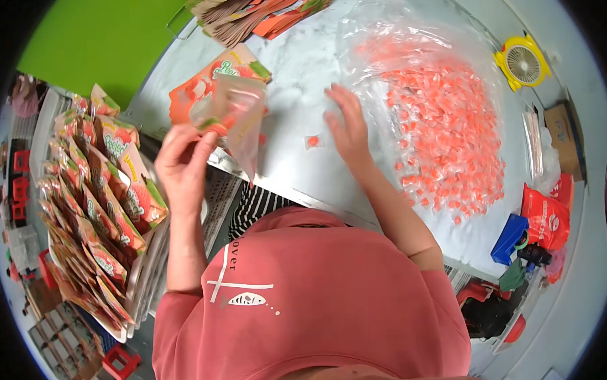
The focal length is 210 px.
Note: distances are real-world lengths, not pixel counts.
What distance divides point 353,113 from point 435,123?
0.889 ft

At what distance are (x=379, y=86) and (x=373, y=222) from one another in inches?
13.89

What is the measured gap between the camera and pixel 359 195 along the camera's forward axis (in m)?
0.474

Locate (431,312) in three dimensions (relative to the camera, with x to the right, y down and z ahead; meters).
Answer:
(0.145, 0.138, 0.169)

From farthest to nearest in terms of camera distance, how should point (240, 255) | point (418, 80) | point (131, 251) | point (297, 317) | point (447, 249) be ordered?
point (447, 249)
point (418, 80)
point (131, 251)
point (240, 255)
point (297, 317)

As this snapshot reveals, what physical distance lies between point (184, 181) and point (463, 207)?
68.4 centimetres

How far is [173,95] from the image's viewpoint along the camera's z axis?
410 mm

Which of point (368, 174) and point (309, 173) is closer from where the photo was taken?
point (368, 174)

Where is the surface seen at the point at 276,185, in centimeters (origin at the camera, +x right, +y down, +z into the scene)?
(-6.1, -1.1, 46.3)

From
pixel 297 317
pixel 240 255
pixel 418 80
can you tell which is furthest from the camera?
pixel 418 80

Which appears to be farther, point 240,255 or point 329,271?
point 240,255

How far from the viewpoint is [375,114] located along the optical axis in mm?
457

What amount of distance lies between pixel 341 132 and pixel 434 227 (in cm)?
41.1

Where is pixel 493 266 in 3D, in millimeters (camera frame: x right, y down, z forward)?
(768, 302, 511)

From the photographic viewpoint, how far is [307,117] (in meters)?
0.455

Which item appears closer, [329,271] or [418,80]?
[329,271]

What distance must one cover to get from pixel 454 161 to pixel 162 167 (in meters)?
0.594

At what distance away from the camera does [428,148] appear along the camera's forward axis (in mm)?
431

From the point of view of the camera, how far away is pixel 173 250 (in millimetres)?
274

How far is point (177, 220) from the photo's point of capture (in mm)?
249

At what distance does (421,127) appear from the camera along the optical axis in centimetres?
43.1

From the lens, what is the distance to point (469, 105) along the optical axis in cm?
36.0

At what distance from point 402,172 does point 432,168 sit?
88mm
